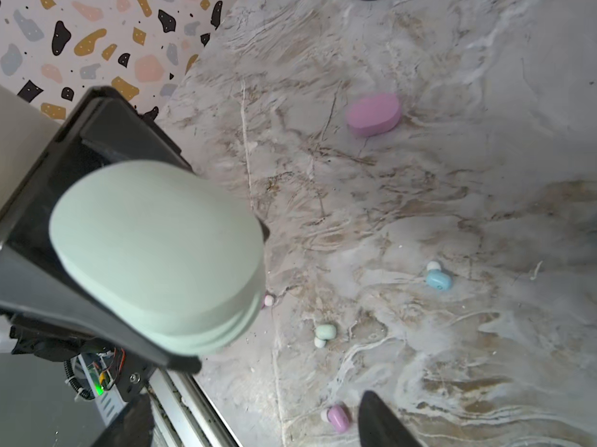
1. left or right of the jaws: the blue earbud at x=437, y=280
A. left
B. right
B
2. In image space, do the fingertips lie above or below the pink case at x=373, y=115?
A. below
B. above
A
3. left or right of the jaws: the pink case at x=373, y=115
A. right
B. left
A
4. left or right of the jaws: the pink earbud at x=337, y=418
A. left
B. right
B
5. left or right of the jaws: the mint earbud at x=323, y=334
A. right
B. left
A
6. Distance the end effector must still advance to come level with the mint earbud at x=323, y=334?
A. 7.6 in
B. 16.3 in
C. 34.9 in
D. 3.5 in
A
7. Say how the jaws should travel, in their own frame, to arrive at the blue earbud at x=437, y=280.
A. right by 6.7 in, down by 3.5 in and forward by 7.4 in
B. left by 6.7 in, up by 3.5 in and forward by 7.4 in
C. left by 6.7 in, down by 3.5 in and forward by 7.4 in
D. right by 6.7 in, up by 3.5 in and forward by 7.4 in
A
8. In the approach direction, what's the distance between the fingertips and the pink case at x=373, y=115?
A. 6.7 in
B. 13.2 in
B
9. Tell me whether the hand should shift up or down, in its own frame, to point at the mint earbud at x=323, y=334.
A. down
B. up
A
